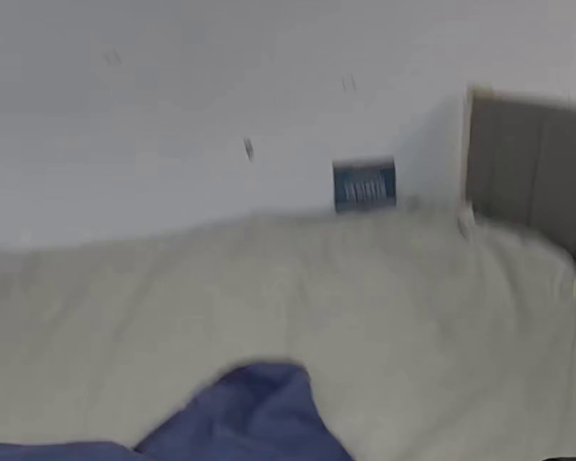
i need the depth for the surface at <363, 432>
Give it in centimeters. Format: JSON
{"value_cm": 37.8}
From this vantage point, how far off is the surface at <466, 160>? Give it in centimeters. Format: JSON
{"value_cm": 100.5}
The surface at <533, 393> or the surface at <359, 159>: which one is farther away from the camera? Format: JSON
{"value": "surface at <359, 159>"}
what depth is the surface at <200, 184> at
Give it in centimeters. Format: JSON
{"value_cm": 108.2}
